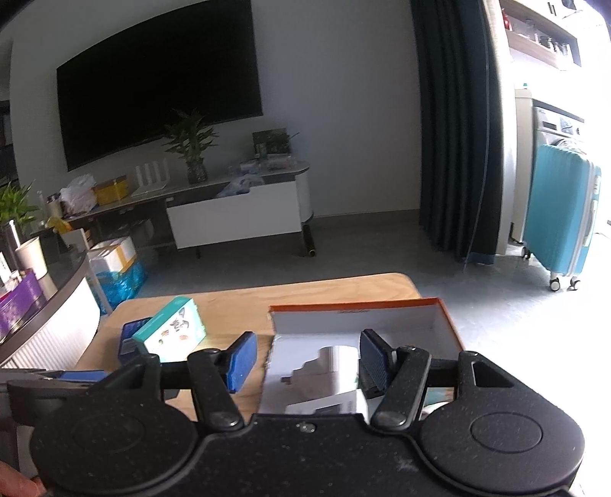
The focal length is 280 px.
Based on this photo, what's the distance between the surface at x=141, y=66 and the surface at x=547, y=275? 238 centimeters
Can you tell how far the surface at x=372, y=322 is from the camera? 36 centimeters
Give me the depth of the surface at x=296, y=263. 136 centimeters
How much distance lies between the surface at x=372, y=322 and the surface at x=303, y=216, point to point? 96 centimeters
Range to the surface at x=370, y=161? 149 centimeters
Can you measure the surface at x=364, y=267 to the surface at x=370, y=161? 65 centimeters
I'd like the distance from the camera to the surface at x=303, y=216. 126 centimeters
Distance of the surface at x=547, y=275 from the lens? 102 centimeters
